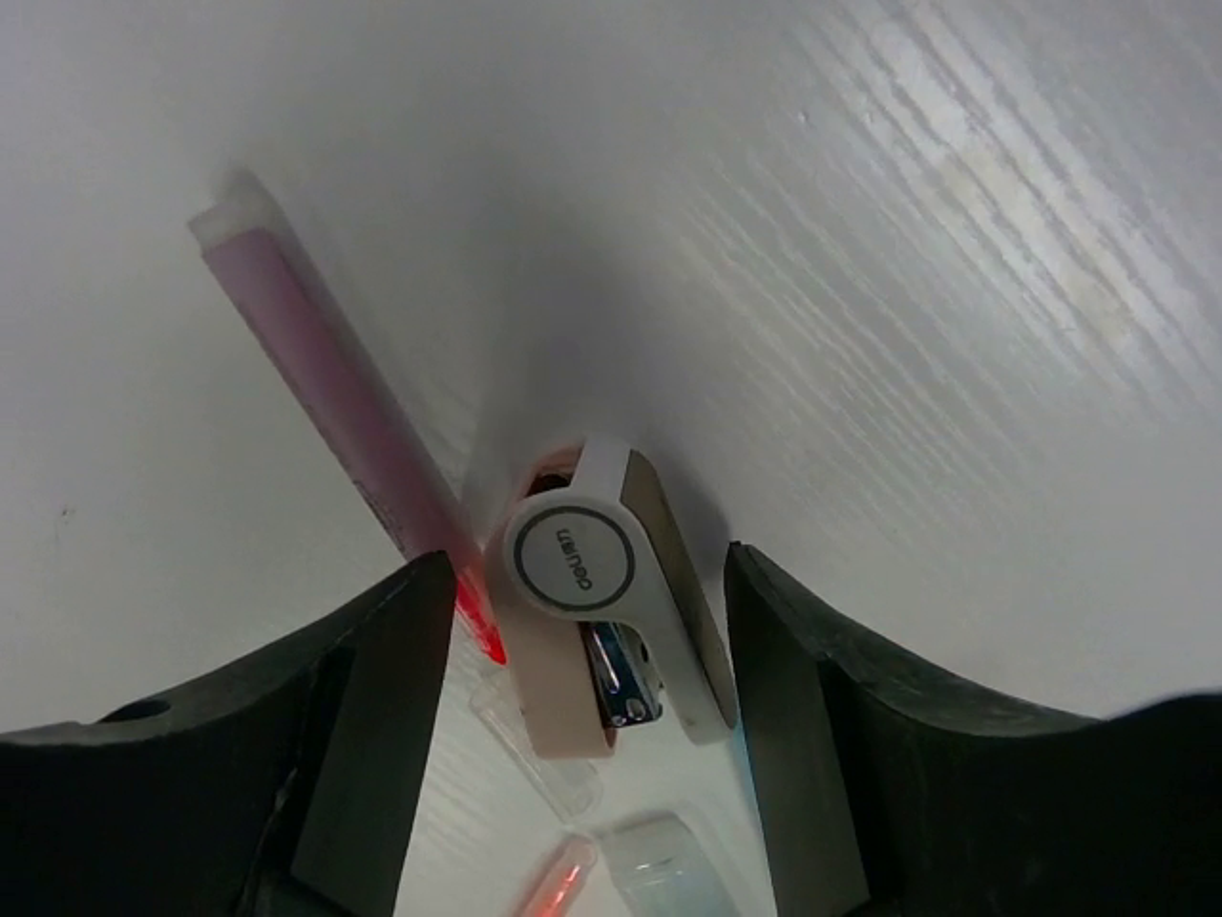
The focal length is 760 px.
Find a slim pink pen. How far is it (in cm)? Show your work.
Pixel: (325, 367)
Edge pixels: (332, 451), (400, 408)
Apparent size = √((400 − 332)² + (451 − 408)²) = 80 px
Actual size ≈ 1.6 cm
Distance = focal length × actual size / apparent size = 760 × 1.6 / 80 = 15.2 cm
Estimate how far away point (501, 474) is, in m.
0.155
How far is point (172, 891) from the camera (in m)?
0.060
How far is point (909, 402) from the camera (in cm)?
14.1
